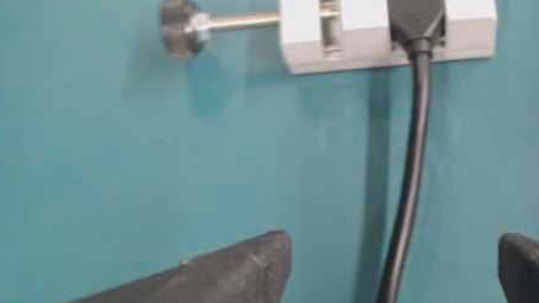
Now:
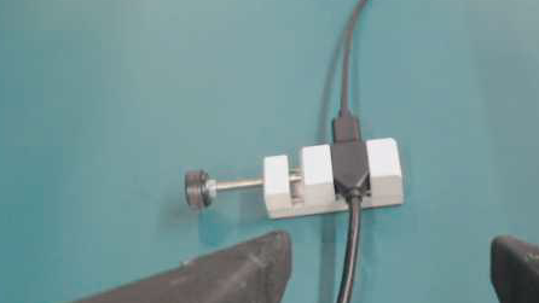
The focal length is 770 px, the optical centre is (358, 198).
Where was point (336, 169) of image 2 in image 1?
[394, 5]
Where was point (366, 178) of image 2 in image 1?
[440, 21]
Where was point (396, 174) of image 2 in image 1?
[487, 16]
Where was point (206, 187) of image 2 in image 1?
[192, 27]
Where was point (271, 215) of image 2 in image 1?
[292, 70]
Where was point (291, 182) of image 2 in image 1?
[324, 21]
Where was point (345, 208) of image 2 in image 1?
[405, 63]
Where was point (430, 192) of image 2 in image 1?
[535, 37]
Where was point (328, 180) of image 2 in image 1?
[380, 23]
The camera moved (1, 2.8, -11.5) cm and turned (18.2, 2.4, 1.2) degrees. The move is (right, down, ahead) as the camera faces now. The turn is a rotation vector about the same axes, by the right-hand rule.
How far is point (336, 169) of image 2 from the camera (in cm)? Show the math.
Match in image 1: (394, 5)
Lens distortion: small
Without the rotation = (394, 5) rotated by (-18.2, -2.4, -1.2) degrees = (360, 253)
Shift in y = 253 - 169 = 84 px
Pixels from centre = 253 - 198 = 55 px
Depth = (focal length × move down - pixels from centre × move ahead) / shift = (770 × 2.8 - 55 × (-11.5)) / 84 = (2156 - (-632.5)) / 84 = 2788.5 / 84 = 33.2 cm
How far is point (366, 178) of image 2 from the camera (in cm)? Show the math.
Match in image 1: (440, 21)
Lens distortion: small
Without the rotation = (440, 21) rotated by (-18.2, -2.4, -1.2) degrees = (405, 268)
Shift in y = 268 - 178 = 90 px
Pixels from centre = 268 - 198 = 70 px
Depth = (focal length × move down - pixels from centre × move ahead) / shift = (770 × 2.8 - 70 × (-11.5)) / 90 = (2156 - (-805)) / 90 = 2961 / 90 = 32.9 cm
